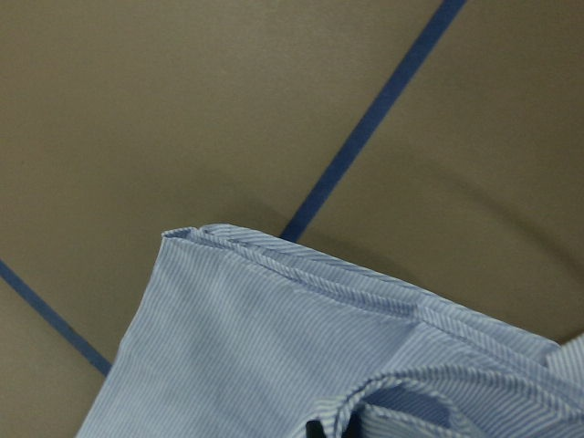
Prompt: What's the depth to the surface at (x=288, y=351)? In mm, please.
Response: ~233 millimeters

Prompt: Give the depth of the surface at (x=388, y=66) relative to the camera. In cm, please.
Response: ~22.4 centimeters

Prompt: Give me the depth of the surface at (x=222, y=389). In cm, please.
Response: ~24.6 centimeters

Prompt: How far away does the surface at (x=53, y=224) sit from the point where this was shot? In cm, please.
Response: ~28.8 centimeters

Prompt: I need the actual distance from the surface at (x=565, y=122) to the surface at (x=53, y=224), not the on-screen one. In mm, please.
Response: ~312 millimeters

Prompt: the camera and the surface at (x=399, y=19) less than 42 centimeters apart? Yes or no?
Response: Yes

